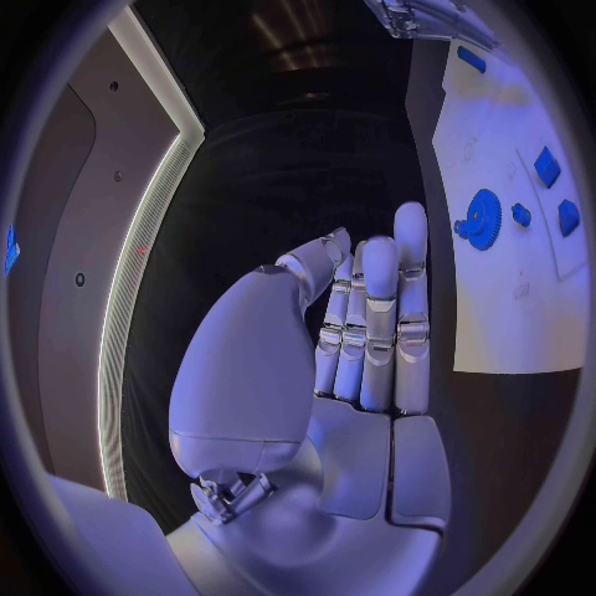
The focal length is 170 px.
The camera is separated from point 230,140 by 108.2 centimeters.
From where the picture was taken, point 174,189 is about 115.6 centimeters away.
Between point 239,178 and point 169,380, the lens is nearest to point 169,380.
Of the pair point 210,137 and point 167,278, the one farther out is point 210,137.
